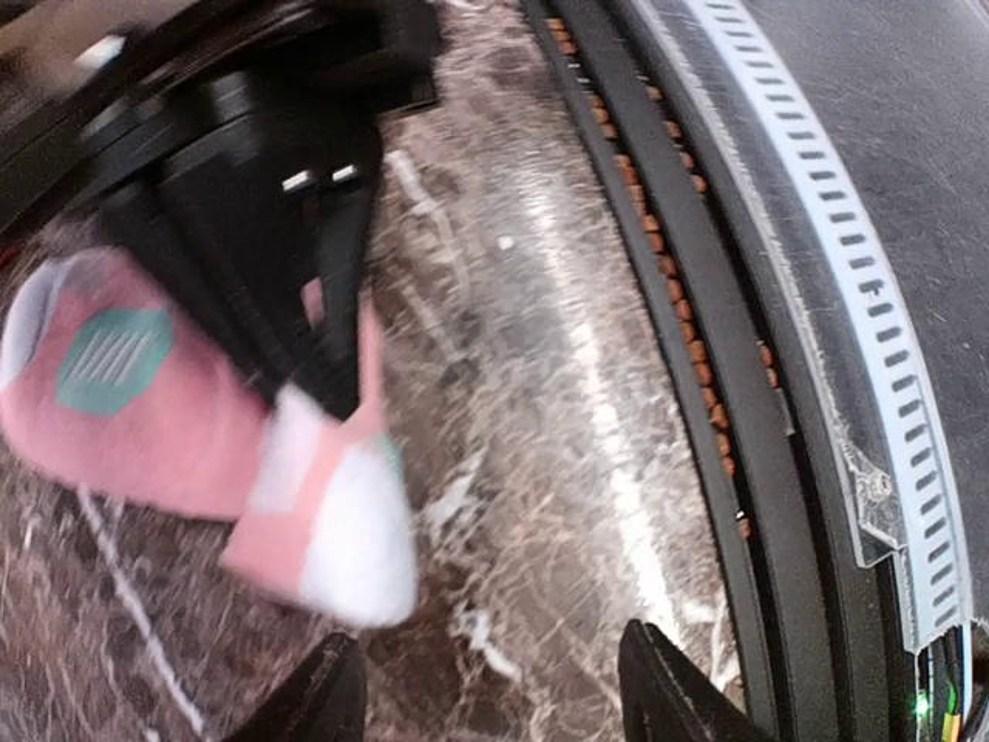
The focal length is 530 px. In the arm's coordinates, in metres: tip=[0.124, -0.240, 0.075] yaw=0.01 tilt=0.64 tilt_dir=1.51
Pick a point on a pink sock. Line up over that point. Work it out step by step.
Pink sock: at (121, 402)
Spot straight below the gripper: (483, 590)
Offset right in the image ~ -0.119 m
Offset up in the image ~ 0.058 m
Image right, in the arm's axes = (cos(yaw), sin(yaw)) = (cos(0.01), sin(0.01)) = (1.000, 0.010)
Image up, in the arm's axes = (-sin(yaw), cos(yaw)) = (-0.010, 1.000)
Move = offset right * image right + offset up * image up = -0.119 * (1.000, 0.010) + 0.058 * (-0.010, 1.000) = (-0.120, 0.057) m
Goal = tip + move = (0.124, -0.240) + (-0.120, 0.057) = (0.004, -0.183) m
Length of the move = sqrt((-0.120)**2 + 0.057**2) = 0.133 m
Lined up already (within 0.02 m)? 0.133 >= 0.02, so no
